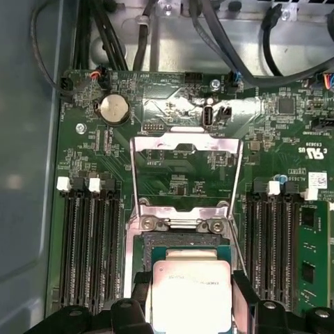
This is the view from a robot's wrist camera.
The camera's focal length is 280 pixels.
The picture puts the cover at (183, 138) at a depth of 0.147 m.
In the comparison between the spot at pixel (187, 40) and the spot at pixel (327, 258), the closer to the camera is the spot at pixel (327, 258).
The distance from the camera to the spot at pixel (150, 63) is 0.218 m.
